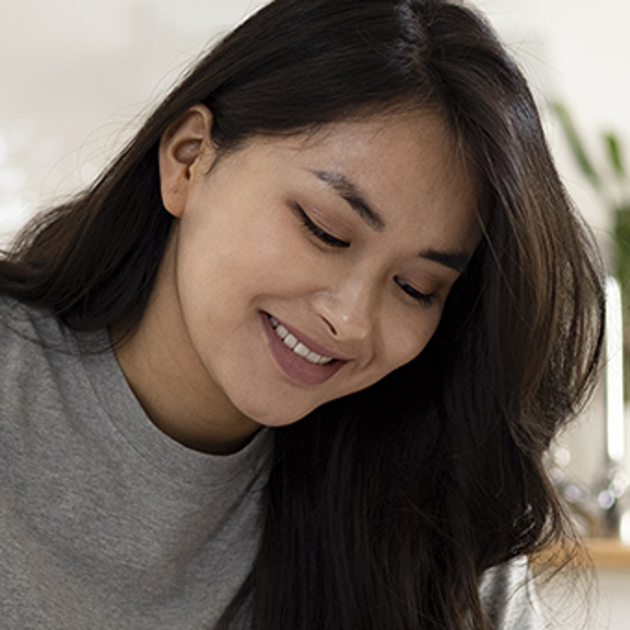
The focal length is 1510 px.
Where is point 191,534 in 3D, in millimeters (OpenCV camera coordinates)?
(-101, 180, 1226)

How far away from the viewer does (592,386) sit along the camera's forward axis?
1.28m

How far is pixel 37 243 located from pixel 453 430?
0.40 metres

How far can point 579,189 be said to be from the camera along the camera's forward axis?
11.9ft

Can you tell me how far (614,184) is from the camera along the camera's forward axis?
12.0 ft

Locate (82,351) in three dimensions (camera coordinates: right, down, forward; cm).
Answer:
(-19, 3, 124)

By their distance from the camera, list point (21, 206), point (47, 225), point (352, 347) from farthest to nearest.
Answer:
point (21, 206) → point (47, 225) → point (352, 347)

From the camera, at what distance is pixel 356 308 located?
110 centimetres

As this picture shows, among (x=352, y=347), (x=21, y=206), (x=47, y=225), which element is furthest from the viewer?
(x=21, y=206)

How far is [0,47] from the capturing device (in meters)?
3.56

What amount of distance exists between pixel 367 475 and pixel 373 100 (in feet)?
1.08

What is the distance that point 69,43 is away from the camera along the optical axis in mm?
3570

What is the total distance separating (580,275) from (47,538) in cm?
47

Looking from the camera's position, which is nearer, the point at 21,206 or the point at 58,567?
the point at 58,567

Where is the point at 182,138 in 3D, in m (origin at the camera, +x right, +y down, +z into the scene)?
(-0.11, -0.14, 1.21)

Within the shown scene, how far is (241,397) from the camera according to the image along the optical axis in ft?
3.81

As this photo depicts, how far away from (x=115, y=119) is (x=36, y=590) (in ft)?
8.08

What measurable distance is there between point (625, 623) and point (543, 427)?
85 cm

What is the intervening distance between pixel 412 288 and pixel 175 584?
0.31m

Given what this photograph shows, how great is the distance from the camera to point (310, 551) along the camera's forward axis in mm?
1261

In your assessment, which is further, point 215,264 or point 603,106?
point 603,106

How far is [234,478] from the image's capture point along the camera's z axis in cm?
126

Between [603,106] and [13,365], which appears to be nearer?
[13,365]
